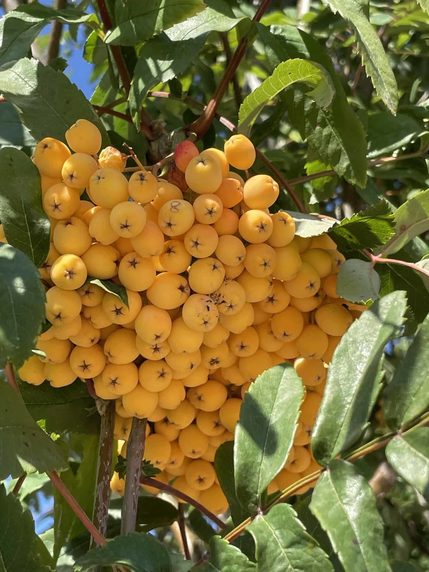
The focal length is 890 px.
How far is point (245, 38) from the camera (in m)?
0.24
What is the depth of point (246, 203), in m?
0.21
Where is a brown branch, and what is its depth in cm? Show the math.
Location: (103, 472)
Endpoints: (92, 544), (110, 402)
Apparent span = √((110 - 92)² + (544 - 402)²) = 143 px
True span ≈ 3.5 cm
Distance from the camera = focal length × true span / apparent span = 890 × 3.5 / 143 = 21.8 cm
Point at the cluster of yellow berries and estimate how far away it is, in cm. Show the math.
Location: (182, 300)
Endpoints: (76, 122), (302, 491)
Apparent span = √((302 - 76)² + (491 - 122)²) = 433 px
True span ≈ 10.2 cm
Distance from the camera = focal length × true span / apparent span = 890 × 10.2 / 433 = 21.0 cm
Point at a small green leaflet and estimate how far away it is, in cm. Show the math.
Location: (355, 377)
Endpoints: (319, 462), (391, 293)
Apparent span = √((391 - 319)² + (462 - 293)²) = 184 px
True span ≈ 4.0 cm
Distance from the camera = focal length × true span / apparent span = 890 × 4.0 / 184 = 19.3 cm
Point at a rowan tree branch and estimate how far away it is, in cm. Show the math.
Location: (183, 497)
Endpoints: (127, 469), (225, 525)
Apparent span = √((225 - 127)² + (525 - 469)²) = 113 px
True span ≈ 3.0 cm
Distance from the camera = focal length × true span / apparent span = 890 × 3.0 / 113 = 23.6 cm
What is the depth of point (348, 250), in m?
0.23
